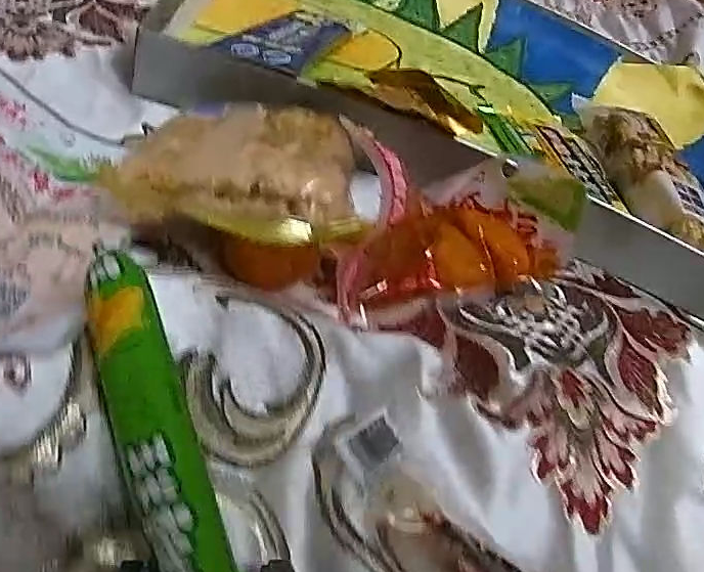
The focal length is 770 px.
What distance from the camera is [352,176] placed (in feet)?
0.802

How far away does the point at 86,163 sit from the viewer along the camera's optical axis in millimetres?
276

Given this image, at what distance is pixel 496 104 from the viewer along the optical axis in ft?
1.450

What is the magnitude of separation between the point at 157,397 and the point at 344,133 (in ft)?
0.450

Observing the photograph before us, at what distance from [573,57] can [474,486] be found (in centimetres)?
40.1

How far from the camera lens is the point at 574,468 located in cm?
23.4

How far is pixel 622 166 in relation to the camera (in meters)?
0.412

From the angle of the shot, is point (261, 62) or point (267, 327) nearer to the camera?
point (267, 327)

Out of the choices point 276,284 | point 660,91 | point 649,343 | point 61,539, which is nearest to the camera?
point 61,539

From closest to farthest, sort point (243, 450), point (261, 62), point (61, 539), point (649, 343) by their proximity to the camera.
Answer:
point (61, 539) → point (243, 450) → point (649, 343) → point (261, 62)

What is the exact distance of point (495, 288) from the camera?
27.5 centimetres

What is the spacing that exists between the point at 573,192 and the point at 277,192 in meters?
0.120

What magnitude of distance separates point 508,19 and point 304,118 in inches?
11.61

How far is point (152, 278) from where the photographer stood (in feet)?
0.696

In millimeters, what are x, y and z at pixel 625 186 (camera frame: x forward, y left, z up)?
(408, -155, 59)

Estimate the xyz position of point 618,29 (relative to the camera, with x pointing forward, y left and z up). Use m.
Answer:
(0.607, -0.236, 0.226)

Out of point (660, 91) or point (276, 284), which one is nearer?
point (276, 284)

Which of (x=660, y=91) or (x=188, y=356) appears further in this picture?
(x=660, y=91)

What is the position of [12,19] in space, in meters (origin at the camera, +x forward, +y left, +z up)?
(0.334, 0.160, 0.138)

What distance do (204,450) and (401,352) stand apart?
0.087 m

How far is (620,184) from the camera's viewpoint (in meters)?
0.412

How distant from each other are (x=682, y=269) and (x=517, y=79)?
7.67 inches

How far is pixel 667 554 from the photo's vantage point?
23.3cm
